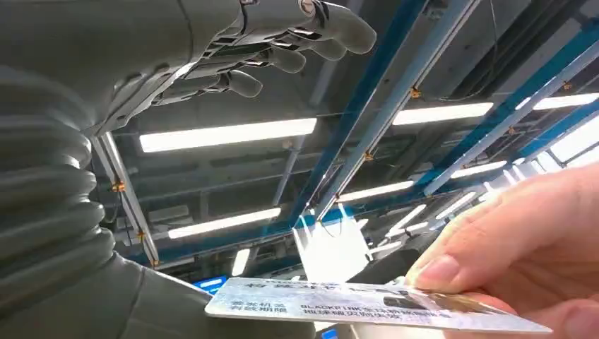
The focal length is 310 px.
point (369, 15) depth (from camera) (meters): 2.322
